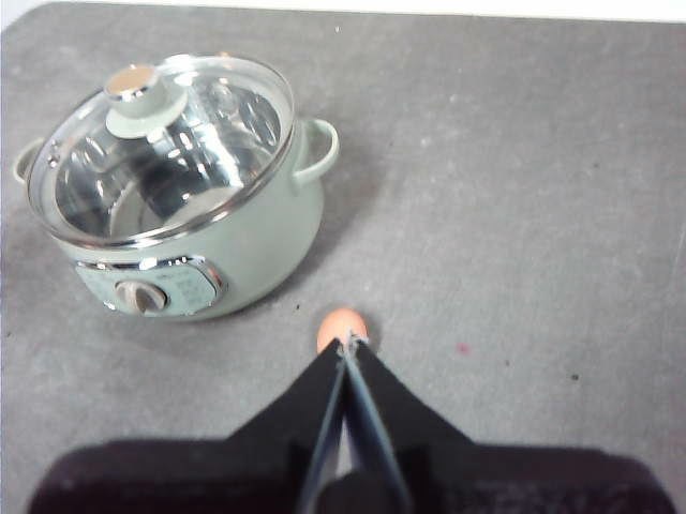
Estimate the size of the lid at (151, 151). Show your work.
Physical size ≈ 23.9 cm
Edge pixels: (29, 195), (292, 101)
Size in the image = √((292 - 29)² + (195 - 101)²) = 279 px
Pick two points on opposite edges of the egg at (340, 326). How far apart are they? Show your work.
Physical size ≈ 4.1 cm
Edge pixels: (317, 334), (363, 319)
Size in the image = √((363 - 317)² + (334 - 319)²) = 48 px
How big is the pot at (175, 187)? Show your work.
Physical size ≈ 23.1 cm
Edge pixels: (79, 276), (292, 100)
Size in the image = √((292 - 79)² + (276 - 100)²) = 276 px
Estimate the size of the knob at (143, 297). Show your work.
Physical size ≈ 3.8 cm
Edge pixels: (119, 297), (166, 297)
Size in the image = 166 - 119 = 47 px
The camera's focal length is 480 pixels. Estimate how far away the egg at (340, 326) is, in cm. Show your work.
Distance = focal length · physical size / size in the image = 480 · 4.1 / 48 = 41.0 cm
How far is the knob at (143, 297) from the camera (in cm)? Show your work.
Distance = focal length · physical size / size in the image = 480 · 3.8 / 47 = 38.8 cm
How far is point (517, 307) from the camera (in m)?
0.433
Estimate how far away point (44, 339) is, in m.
0.481
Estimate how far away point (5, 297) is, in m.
0.519
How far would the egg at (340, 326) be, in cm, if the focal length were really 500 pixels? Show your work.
Distance = focal length · physical size / size in the image = 500 · 4.1 / 48 = 42.7 cm
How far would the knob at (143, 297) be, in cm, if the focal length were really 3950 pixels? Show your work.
Distance = focal length · physical size / size in the image = 3950 · 3.8 / 47 = 319.4 cm
